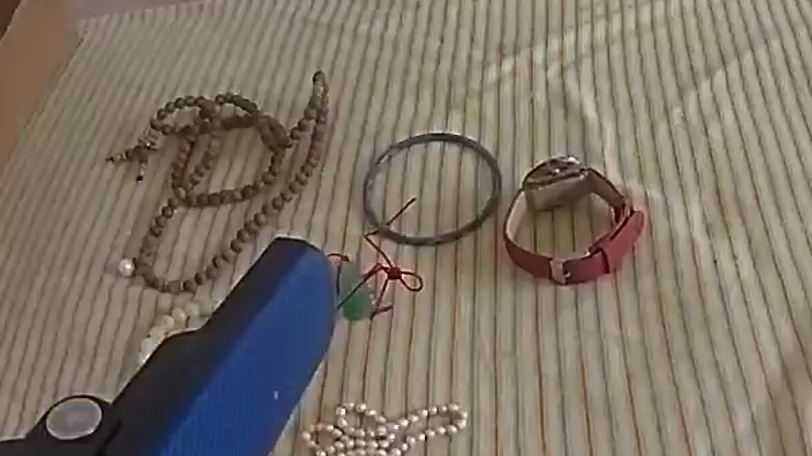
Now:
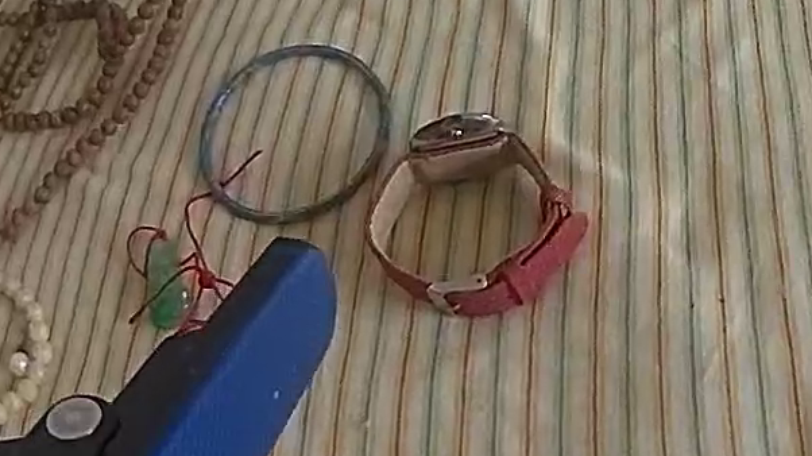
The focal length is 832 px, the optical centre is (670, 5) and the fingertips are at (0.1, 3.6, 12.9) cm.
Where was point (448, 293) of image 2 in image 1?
[565, 264]
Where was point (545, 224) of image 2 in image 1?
[618, 220]
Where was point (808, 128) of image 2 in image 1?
[774, 157]
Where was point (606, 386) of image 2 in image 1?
[669, 315]
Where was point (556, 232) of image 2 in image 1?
[626, 225]
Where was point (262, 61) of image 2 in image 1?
[399, 146]
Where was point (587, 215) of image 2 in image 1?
[643, 215]
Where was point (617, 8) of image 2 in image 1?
[639, 96]
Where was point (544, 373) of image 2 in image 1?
[628, 311]
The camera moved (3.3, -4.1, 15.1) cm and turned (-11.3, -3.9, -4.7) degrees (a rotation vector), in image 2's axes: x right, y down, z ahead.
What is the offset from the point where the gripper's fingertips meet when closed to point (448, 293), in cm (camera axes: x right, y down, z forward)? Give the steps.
Same point in image 1: (565, 264)
Lens distortion: large, but it mostly cancels out here
Without the rotation = (565, 264) rotated by (11.3, 3.9, 4.7) degrees = (612, 85)
Shift in y = 85 - 293 = -208 px
Pixels from centre = 85 - 5 = 80 px
Depth = (focal length * move down - pixels from centre * move ahead) / shift = (832 * (-4.1) - 80 * 15.1) / (-208) = (-3411.2 - 1208) / (-208) = -4619.2 / (-208) = 22.2 cm
Right of the camera: about -6.3 cm
Down from the camera: about 8.2 cm
From the fingertips = (right, down, depth) - fingertips = (-6.3, 8.2, 22.2) - (0.1, 3.6, 12.9) = (-6.4, 4.6, 9.3) cm
Between the fingers? no
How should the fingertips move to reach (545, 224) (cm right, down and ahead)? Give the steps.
Same point in image 1: (618, 220)
Lens distortion: small
Without the rotation = (618, 220) rotated by (11.3, 3.9, 4.7) degrees = (665, 49)
Shift in y = 49 - 224 = -175 px
Pixels from centre = 49 - 5 = 44 px
Depth = (focal length * move down - pixels from centre * move ahead) / shift = (832 * (-4.1) - 44 * 15.1) / (-175) = (-3411.2 - 664.4) / (-175) = -4075.6 / (-175) = 23.3 cm
Right of the camera: about -3.6 cm
Down from the camera: about 6.3 cm
From the fingertips = (right, down, depth) - fingertips = (-3.6, 6.3, 23.3) - (0.1, 3.6, 12.9) = (-3.7, 2.7, 10.4) cm
Between the fingers? no
